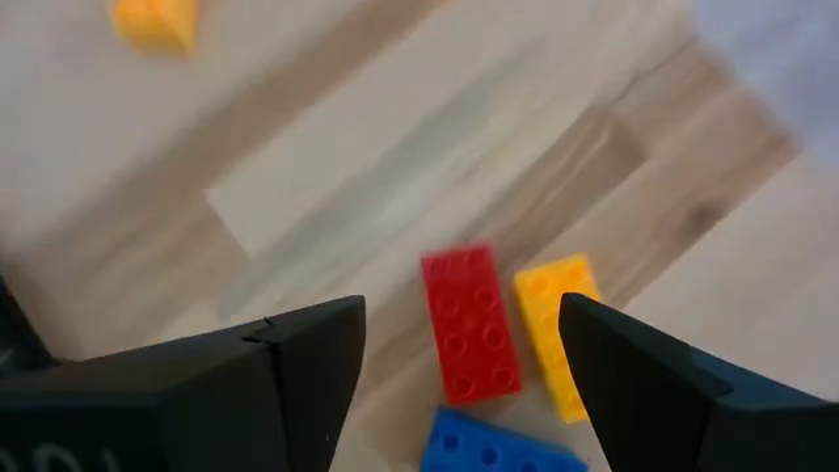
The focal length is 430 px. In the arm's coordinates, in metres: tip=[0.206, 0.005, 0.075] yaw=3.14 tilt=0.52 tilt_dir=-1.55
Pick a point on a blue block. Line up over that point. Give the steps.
Blue block: at (473, 446)
Going straight down, the gripper lands at: (449, 312)
Error right in the image ~ 0.010 m
Error up in the image ~ -0.058 m
Image right, in the arm's axes = (cos(yaw), sin(yaw)) = (cos(3.14), sin(3.14)) = (-1.000, 0.002)
Image up, in the arm's axes = (-sin(yaw), cos(yaw)) = (-0.002, -1.000)
Move = error right * image right + error up * image up = 0.010 * (-1.000, 0.002) + (-0.058) * (-0.002, -1.000) = (-0.010, 0.058) m
Target = tip + move = (0.206, 0.005) + (-0.010, 0.058) = (0.196, 0.063) m
Length of the move = sqrt((-0.010)**2 + 0.058**2) = 0.059 m
Lined up before the move (within 0.02 m)? 0.059 >= 0.02, so no
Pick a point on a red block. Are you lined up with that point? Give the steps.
Red block: at (479, 362)
Going straight down, the gripper lands at: (449, 312)
Error right in the image ~ 0.013 m
Error up in the image ~ -0.023 m
Image right, in the arm's axes = (cos(yaw), sin(yaw)) = (cos(3.14), sin(3.14)) = (-1.000, 0.002)
Image up, in the arm's axes = (-sin(yaw), cos(yaw)) = (-0.002, -1.000)
Move = error right * image right + error up * image up = 0.013 * (-1.000, 0.002) + (-0.023) * (-0.002, -1.000) = (-0.013, 0.023) m
Target = tip + move = (0.206, 0.005) + (-0.013, 0.023) = (0.193, 0.028) m
Length of the move = sqrt((-0.013)**2 + 0.023**2) = 0.026 m
Lined up (within 0.02 m)? 0.026 >= 0.02, so no
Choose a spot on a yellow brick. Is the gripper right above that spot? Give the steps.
Yellow brick: at (155, 21)
Going straight down, the gripper lands at: (449, 312)
Error right in the image ~ -0.153 m
Error up in the image ~ 0.153 m
Image right, in the arm's axes = (cos(yaw), sin(yaw)) = (cos(3.14), sin(3.14)) = (-1.000, 0.002)
Image up, in the arm's axes = (-sin(yaw), cos(yaw)) = (-0.002, -1.000)
Move = error right * image right + error up * image up = -0.153 * (-1.000, 0.002) + 0.153 * (-0.002, -1.000) = (0.153, -0.153) m
Target = tip + move = (0.206, 0.005) + (0.153, -0.153) = (0.359, -0.148) m
Length of the move = sqrt(0.153**2 + (-0.153)**2) = 0.216 m
Lined up (within 0.02 m)? 0.216 >= 0.02, so no
